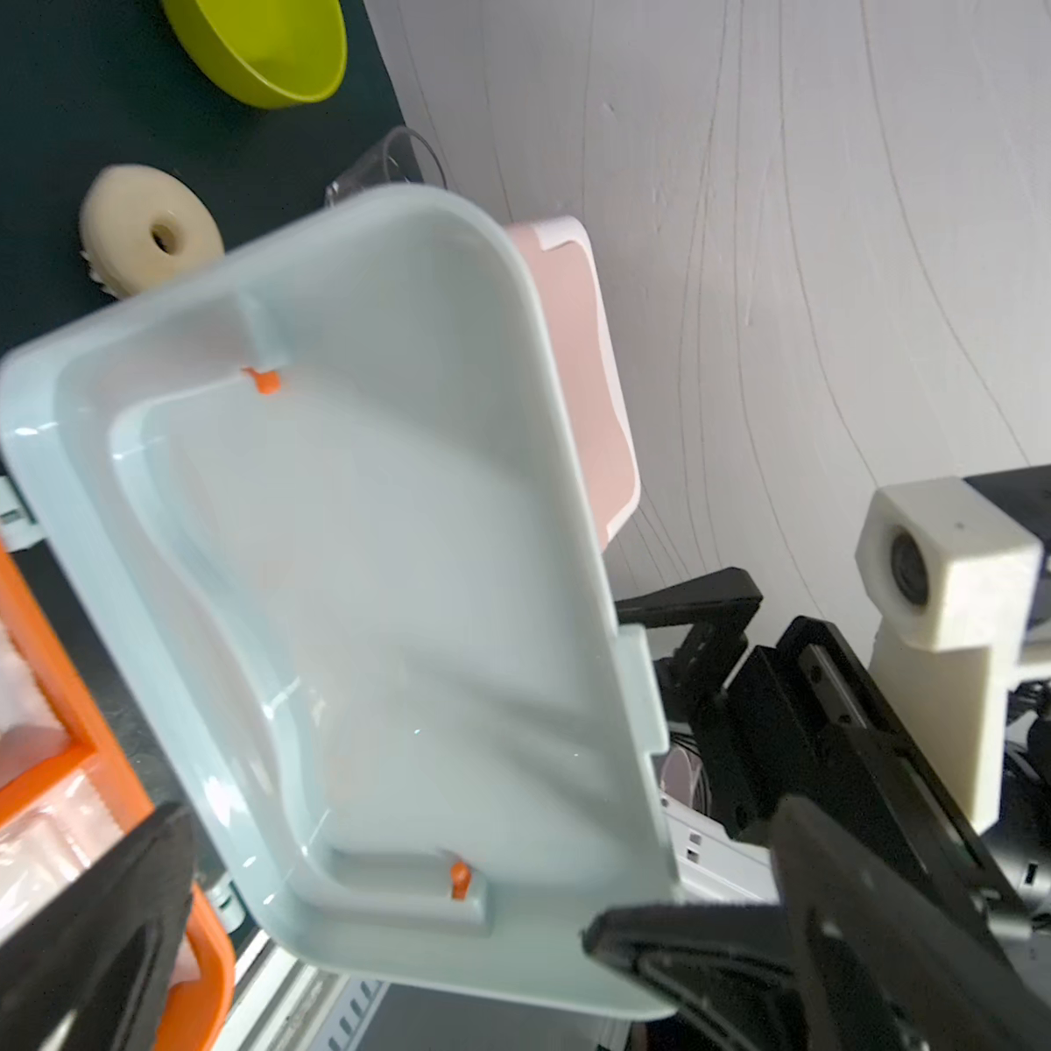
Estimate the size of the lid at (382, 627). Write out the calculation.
Actual span ≈ 21.5 cm
Edge pixels: (220, 263), (549, 1003)
Apparent span = √((549 − 220)² + (1003 − 263)²) = 810 px
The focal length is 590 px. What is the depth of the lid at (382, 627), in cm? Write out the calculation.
Depth = focal length × actual span / apparent span = 590 × 21.5 / 810 = 15.7 cm
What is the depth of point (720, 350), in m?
0.502
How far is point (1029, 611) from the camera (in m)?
0.138
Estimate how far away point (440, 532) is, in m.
0.155
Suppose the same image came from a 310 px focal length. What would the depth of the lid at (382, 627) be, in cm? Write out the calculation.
Depth = focal length × actual span / apparent span = 310 × 21.5 / 810 = 8.2 cm
